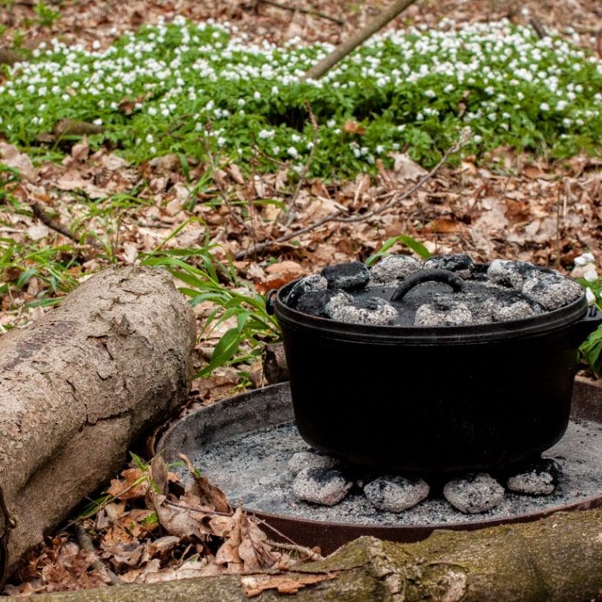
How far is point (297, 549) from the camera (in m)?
2.84
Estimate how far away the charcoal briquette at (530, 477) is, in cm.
312.3
